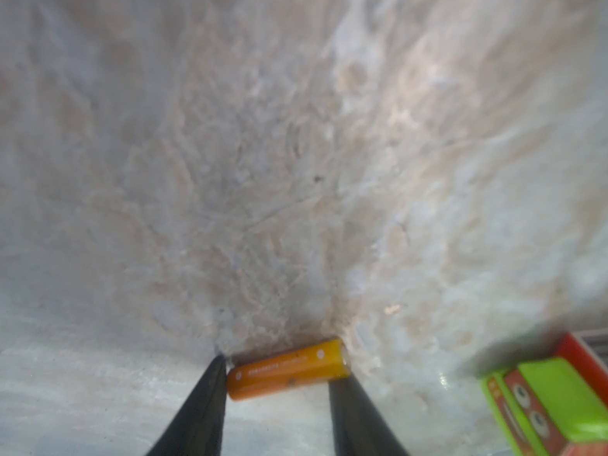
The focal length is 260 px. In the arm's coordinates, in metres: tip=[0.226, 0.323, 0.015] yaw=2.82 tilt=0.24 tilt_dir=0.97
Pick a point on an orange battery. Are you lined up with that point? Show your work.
Orange battery: at (316, 364)
Spot straight below the gripper: (275, 372)
Gap right in the image ≈ 0.013 m
Gap up in the image ≈ 0.017 m
Image right, in the arm's axes = (cos(yaw), sin(yaw)) = (cos(2.82), sin(2.82)) = (-0.949, 0.316)
Image up, in the arm's axes = (-sin(yaw), cos(yaw)) = (-0.316, -0.949)
Move = gap right × image right + gap up × image up = 0.013 × (-0.949, 0.316) + 0.017 × (-0.316, -0.949) = (-0.018, -0.012) m
Target = tip + move = (0.226, 0.323) + (-0.018, -0.012) = (0.208, 0.311) m
Length of the move = √((-0.018)² + (-0.012)²) = 0.022 m
Lined up (within 0.02 m)? 0.022 ≥ 0.02, so no
